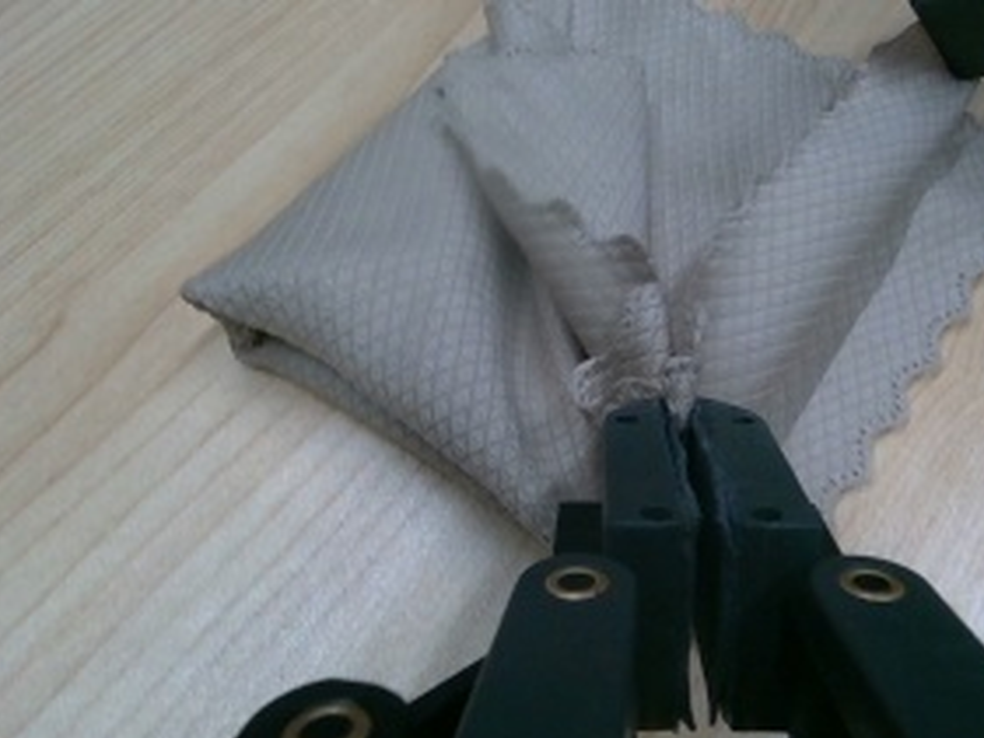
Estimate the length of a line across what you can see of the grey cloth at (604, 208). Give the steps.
Physical span ≈ 10.6 cm
Opposite edges: (415, 97), (904, 384)
Span in the image = √((904 - 415)² + (384 - 97)²) = 567 px
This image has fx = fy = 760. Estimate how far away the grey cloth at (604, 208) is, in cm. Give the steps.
Depth = focal length × physical span / span in the image = 760 × 10.6 / 567 = 14.2 cm
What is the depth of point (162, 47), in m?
0.182
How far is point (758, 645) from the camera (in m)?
0.075
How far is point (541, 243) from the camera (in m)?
0.117
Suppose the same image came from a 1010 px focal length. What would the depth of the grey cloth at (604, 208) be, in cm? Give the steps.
Depth = focal length × physical span / span in the image = 1010 × 10.6 / 567 = 18.9 cm
